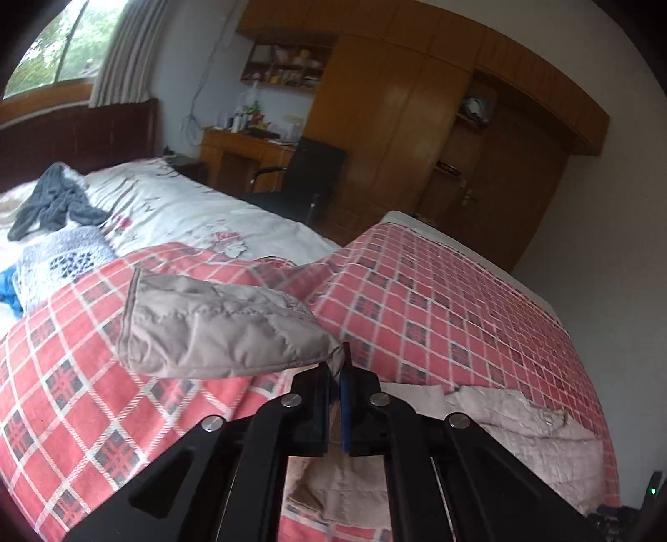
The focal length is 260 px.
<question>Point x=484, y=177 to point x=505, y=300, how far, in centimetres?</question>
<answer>204</answer>
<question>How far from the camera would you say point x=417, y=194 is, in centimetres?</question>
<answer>189</answer>
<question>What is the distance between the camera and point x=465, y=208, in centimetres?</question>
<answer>234</answer>
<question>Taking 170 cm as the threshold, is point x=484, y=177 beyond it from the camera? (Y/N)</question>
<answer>Y.</answer>
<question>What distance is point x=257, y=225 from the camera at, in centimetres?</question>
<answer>124</answer>
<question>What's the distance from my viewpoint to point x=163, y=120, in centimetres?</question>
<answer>161</answer>
